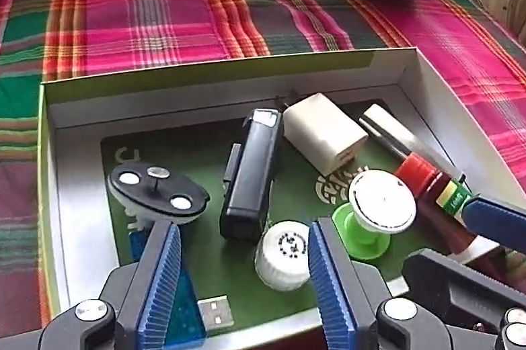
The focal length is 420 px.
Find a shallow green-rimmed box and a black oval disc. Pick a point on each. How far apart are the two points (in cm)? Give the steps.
Shallow green-rimmed box: pixel (229, 69), depth: about 23.1 cm
Black oval disc: pixel (158, 189), depth: about 18.2 cm
Gap in the image plane: about 6.7 cm
Depth gap = 23.1 - 18.2 = 4.9 cm
Distance = sqrt(gap in the image plane^2 + depth gap^2) = sqrt(6.7^2 + 4.9^2) = 8.3 cm
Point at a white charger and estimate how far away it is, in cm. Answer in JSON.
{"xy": [326, 135], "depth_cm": 21.9}
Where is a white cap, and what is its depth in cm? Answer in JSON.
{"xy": [286, 256], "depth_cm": 17.0}
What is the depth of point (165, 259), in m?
0.100
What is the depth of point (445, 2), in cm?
43.8
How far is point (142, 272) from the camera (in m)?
0.093
